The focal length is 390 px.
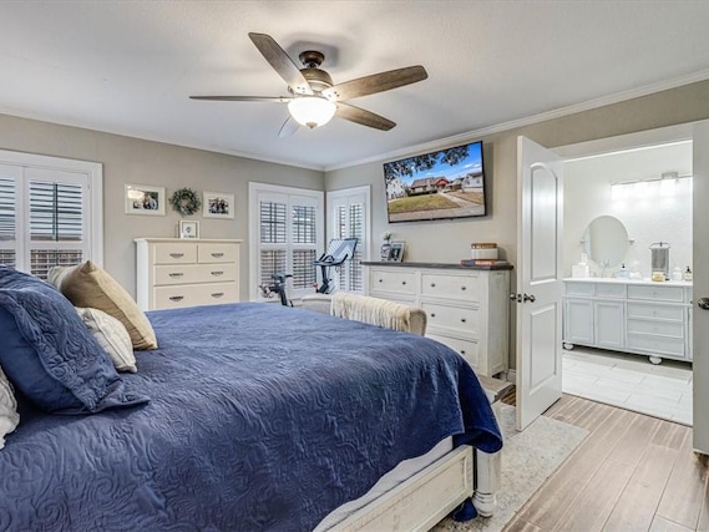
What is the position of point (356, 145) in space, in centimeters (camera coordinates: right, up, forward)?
(2, 137, 439)

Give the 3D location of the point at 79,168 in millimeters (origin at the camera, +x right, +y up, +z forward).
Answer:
(-2605, 917, 3565)

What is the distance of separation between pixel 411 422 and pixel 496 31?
2.08 m

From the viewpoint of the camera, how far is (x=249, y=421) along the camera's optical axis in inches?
40.7

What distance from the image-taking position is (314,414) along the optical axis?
1.18m

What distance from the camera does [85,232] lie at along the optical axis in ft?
11.9

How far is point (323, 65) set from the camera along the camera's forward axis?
96.8 inches

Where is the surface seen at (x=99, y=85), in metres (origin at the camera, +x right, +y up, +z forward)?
(-1.84, 1.30, 2.73)

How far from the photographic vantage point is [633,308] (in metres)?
4.42

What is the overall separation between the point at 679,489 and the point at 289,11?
10.5 feet

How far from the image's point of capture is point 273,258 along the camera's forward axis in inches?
200

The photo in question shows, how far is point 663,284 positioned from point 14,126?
6.46 metres

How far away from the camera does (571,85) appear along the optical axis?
2.85m

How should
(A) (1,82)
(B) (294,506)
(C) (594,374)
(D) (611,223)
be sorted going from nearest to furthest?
(B) (294,506)
(A) (1,82)
(C) (594,374)
(D) (611,223)

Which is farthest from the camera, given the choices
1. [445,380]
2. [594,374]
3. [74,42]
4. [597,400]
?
[594,374]

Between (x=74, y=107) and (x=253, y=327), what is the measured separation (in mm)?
2683

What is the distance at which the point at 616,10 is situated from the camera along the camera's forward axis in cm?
197

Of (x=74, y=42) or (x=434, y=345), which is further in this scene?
(x=74, y=42)

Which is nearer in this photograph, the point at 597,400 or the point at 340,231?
the point at 597,400

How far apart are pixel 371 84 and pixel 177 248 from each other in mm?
2585

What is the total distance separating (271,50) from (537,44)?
156 cm

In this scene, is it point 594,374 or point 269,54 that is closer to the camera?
point 269,54

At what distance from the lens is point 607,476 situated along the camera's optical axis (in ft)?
7.23
